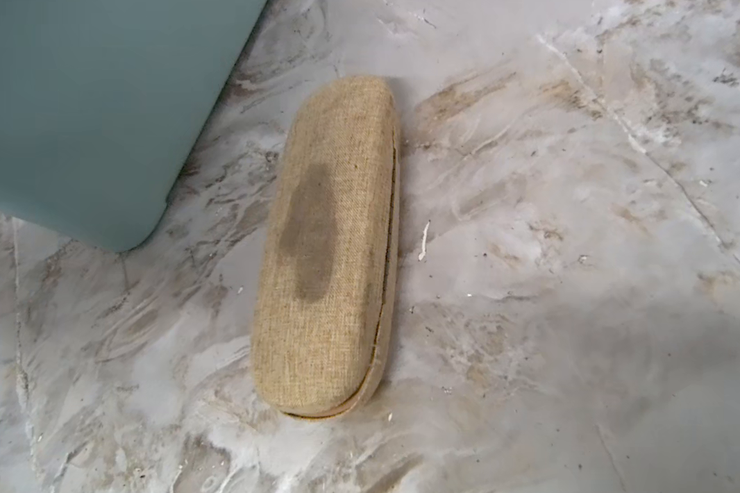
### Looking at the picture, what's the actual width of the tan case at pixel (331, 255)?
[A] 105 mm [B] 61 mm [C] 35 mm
B

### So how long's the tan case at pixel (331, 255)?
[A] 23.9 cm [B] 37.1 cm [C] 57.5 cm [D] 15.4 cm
D

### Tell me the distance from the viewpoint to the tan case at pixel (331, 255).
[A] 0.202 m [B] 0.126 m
A

